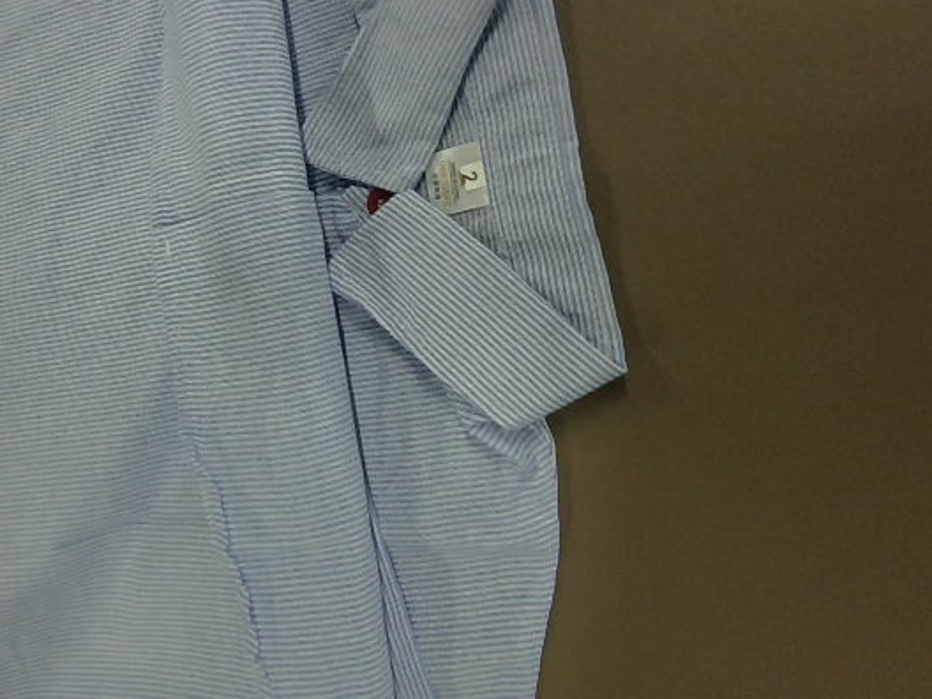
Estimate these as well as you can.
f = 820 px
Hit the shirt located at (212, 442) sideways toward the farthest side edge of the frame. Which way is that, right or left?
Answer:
right
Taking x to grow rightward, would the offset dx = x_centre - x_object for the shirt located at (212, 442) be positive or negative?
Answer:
positive
